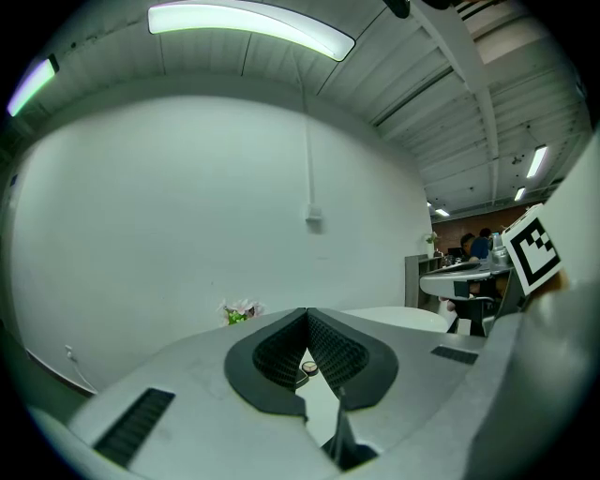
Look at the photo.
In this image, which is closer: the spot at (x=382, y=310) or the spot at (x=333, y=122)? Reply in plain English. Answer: Looks like the spot at (x=382, y=310).
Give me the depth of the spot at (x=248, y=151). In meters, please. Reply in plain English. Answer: Depth: 0.705 metres.
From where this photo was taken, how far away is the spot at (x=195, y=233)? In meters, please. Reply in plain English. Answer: The camera is 0.561 metres from the spot at (x=195, y=233).
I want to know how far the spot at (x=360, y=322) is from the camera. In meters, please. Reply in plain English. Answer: The camera is 0.082 metres from the spot at (x=360, y=322).
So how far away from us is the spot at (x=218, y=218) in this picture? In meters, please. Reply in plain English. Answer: I'd say 0.611 metres.
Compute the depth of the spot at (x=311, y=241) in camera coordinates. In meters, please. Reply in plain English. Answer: 0.792 metres or so.
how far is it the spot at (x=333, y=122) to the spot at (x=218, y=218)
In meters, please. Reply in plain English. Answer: Best guess: 1.231 metres.
